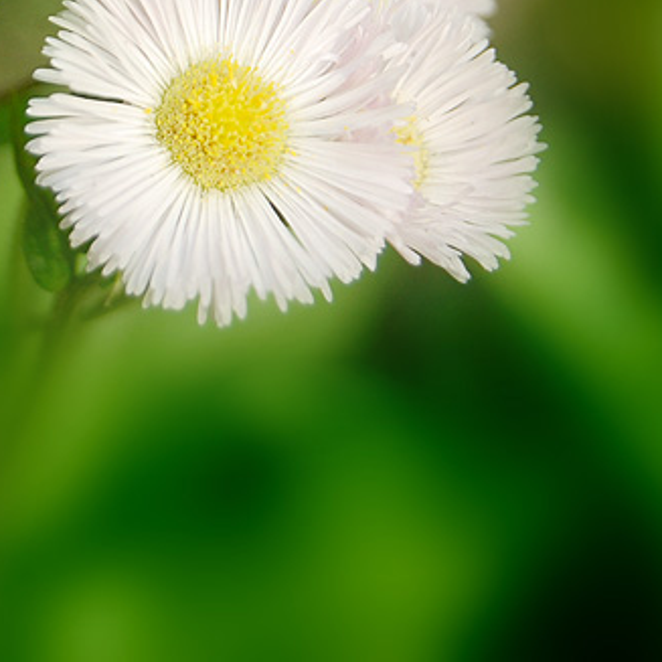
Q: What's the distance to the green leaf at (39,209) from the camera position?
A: 0.117 m.
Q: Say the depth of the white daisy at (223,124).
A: 0.115 m.
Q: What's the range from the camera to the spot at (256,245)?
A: 0.111 m.
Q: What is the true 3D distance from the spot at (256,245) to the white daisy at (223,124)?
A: 0.008 m.
